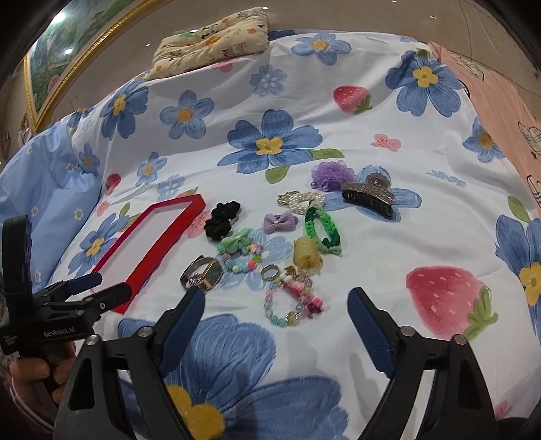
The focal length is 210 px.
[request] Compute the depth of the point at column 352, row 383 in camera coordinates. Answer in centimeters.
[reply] approx. 12.6 cm
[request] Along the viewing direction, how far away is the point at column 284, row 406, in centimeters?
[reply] approx. 12.1 cm
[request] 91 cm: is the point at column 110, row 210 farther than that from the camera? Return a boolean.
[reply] false
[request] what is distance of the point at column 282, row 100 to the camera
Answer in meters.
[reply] approx. 0.524 m
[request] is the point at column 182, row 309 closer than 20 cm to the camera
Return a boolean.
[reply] true
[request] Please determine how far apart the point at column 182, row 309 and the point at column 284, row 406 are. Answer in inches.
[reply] approx. 4.6 in
